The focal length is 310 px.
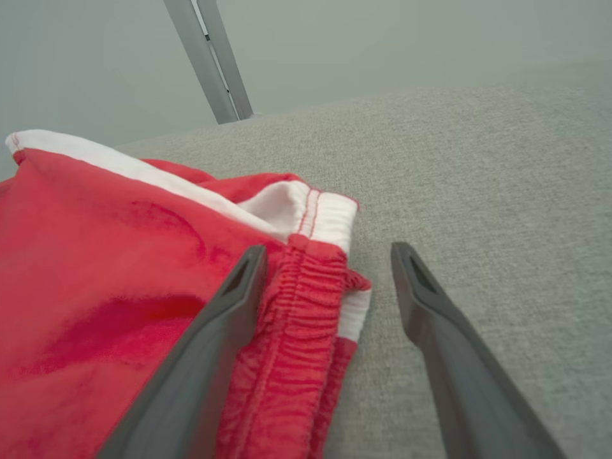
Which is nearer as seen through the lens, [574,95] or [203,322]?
[203,322]

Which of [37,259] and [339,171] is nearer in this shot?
[37,259]

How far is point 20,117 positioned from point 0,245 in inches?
25.09

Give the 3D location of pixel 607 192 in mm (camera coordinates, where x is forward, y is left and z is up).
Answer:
(134, -137, 17)

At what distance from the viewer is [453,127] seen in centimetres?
20.0

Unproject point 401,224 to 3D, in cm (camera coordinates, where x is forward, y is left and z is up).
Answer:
(14.4, -4.4, 0.2)

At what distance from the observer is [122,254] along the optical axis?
12.8 cm

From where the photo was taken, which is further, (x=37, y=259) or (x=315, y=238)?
(x=37, y=259)

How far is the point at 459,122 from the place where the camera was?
204mm

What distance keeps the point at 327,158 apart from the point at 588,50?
0.615m

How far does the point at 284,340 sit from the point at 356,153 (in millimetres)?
139

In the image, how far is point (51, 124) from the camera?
0.612 metres

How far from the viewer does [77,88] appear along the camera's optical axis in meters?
0.566

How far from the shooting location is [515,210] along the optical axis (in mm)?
136

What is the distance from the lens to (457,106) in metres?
0.224

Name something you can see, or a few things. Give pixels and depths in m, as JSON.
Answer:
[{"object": "gathered elastic hem", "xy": [299, 306], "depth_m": 0.091}]

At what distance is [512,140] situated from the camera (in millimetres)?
177

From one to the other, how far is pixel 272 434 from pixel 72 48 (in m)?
0.680
